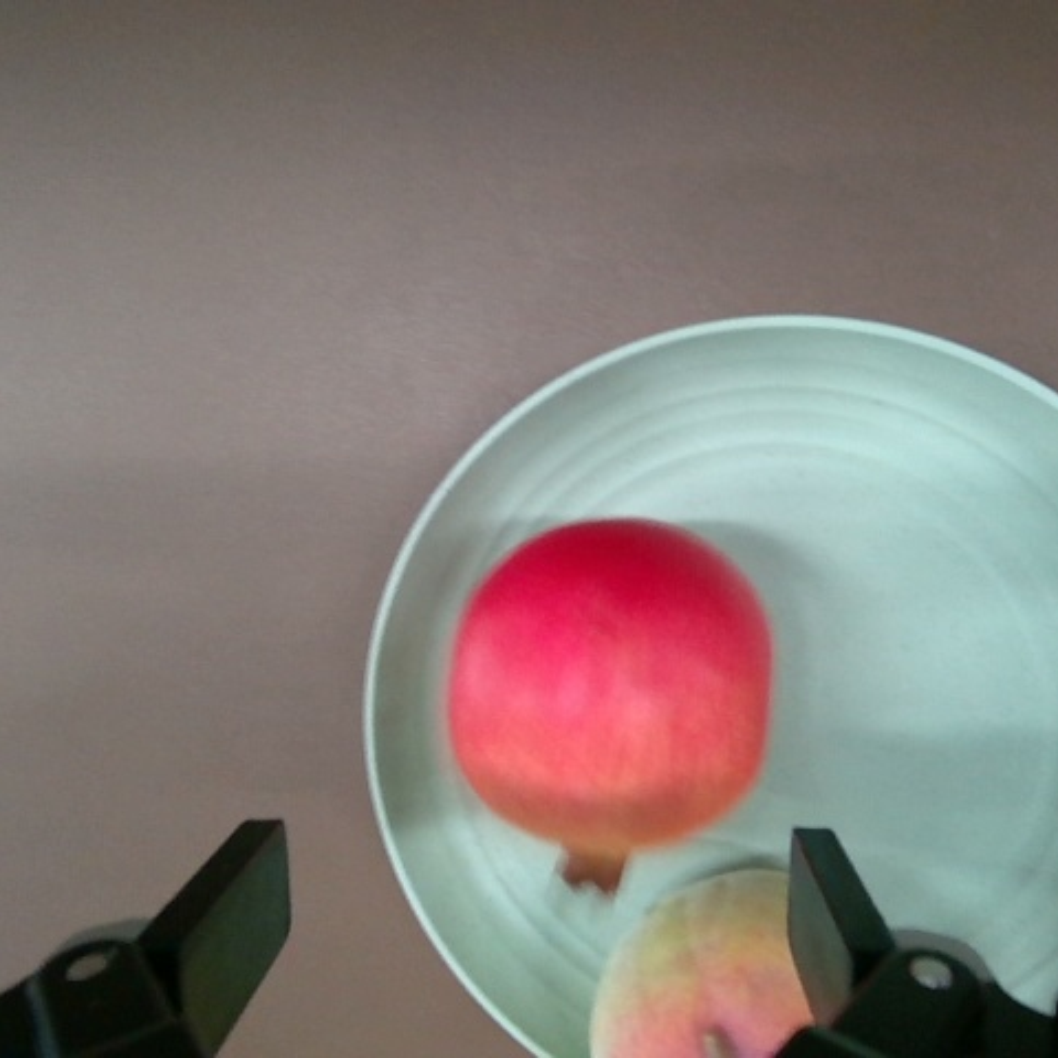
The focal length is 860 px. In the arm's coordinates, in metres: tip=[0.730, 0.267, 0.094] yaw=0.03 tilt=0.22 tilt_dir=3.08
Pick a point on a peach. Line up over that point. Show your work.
Peach: at (719, 979)
Spot straight below the gripper: (572, 800)
Gap right in the picture ≈ 0.031 m
Gap up in the picture ≈ -0.048 m
Picture right, in the arm's axes = (cos(yaw), sin(yaw)) = (cos(0.03), sin(0.03)) = (1.000, 0.030)
Picture up, in the arm's axes = (-sin(yaw), cos(yaw)) = (-0.030, 1.000)
Move = gap right · picture right + gap up · picture up = 0.031 · (1.000, 0.030) + (-0.048) · (-0.030, 1.000) = (0.032, -0.047) m
Goal = tip + move = (0.730, 0.267) + (0.032, -0.047) = (0.762, 0.220) m
Length of the move = √(0.032² + (-0.047)²) = 0.057 m
Lined up already (within 0.02 m)? 0.057 ≥ 0.02, so no
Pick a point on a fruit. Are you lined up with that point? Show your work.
Fruit: at (609, 682)
Spot straight below the gripper: (572, 800)
Gap right in the picture ≈ 0.009 m
Gap up in the picture ≈ 0.027 m
Picture right, in the arm's axes = (cos(yaw), sin(yaw)) = (cos(0.03), sin(0.03)) = (1.000, 0.030)
Picture up, in the arm's axes = (-sin(yaw), cos(yaw)) = (-0.030, 1.000)
Move = gap right · picture right + gap up · picture up = 0.009 · (1.000, 0.030) + 0.027 · (-0.030, 1.000) = (0.008, 0.027) m
Goal = tip + move = (0.730, 0.267) + (0.008, 0.027) = (0.738, 0.294) m
Length of the move = √(0.008² + 0.027²) = 0.028 m
Lined up (within 0.02 m)? 0.028 ≥ 0.02, so no
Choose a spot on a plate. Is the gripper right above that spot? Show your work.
Plate: at (995, 598)
Spot straight below the gripper: (572, 800)
Gap right in the picture ≈ 0.099 m
Gap up in the picture ≈ 0.034 m
Picture right, in the arm's axes = (cos(yaw), sin(yaw)) = (cos(0.03), sin(0.03)) = (1.000, 0.030)
Picture up, in the arm's axes = (-sin(yaw), cos(yaw)) = (-0.030, 1.000)
Move = gap right · picture right + gap up · picture up = 0.099 · (1.000, 0.030) + 0.034 · (-0.030, 1.000) = (0.098, 0.037) m
Goal = tip + move = (0.730, 0.267) + (0.098, 0.037) = (0.828, 0.304) m
Length of the move = √(0.098² + 0.037²) = 0.105 m
Lined up (within 0.02 m)? 0.105 ≥ 0.02, so no
